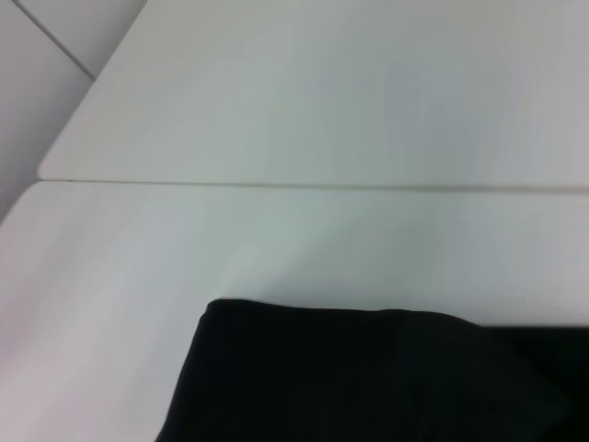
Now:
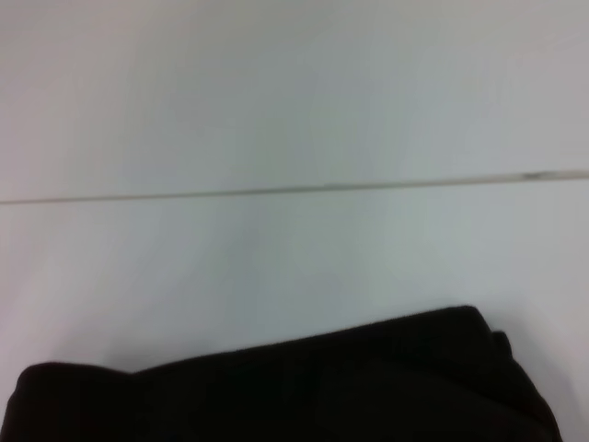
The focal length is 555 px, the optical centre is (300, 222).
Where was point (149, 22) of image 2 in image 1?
[321, 15]
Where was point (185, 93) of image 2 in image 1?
[360, 86]
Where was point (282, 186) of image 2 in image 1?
[460, 181]
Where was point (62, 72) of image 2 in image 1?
[241, 63]
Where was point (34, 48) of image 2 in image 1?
[214, 39]
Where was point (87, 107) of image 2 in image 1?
[268, 98]
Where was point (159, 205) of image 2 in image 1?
[340, 194]
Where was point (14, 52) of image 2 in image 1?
[195, 43]
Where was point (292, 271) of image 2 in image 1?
[473, 264]
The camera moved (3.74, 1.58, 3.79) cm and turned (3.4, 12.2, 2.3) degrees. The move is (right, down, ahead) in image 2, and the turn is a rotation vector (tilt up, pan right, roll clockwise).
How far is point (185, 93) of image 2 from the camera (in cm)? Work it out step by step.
Same point in image 1: (360, 86)
Lens distortion: small
Without the rotation = (360, 86) rotated by (-3.4, -12.2, -2.3) degrees = (237, 121)
Parallax in x = 237 - 185 = 52 px
Pixels from centre = 237 - 300 = -63 px
Depth = (focal length · move right - pixels from centre · move ahead) / parallax = (555 · 3.74 - (-63) · 3.79) / 52 = (2075.7 - (-238.77)) / 52 = 2314.47 / 52 = 44.5 cm
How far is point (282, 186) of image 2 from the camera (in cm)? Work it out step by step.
Same point in image 1: (460, 181)
Lens distortion: small
Without the rotation = (460, 181) rotated by (-3.4, -12.2, -2.3) degrees = (336, 211)
Parallax in x = 336 - 282 = 54 px
Pixels from centre = 336 - 300 = 36 px
Depth = (focal length · move right - pixels from centre · move ahead) / parallax = (555 · 3.74 - 36 · 3.79) / 54 = (2075.7 - 136.44) / 54 = 1939.26 / 54 = 35.9 cm
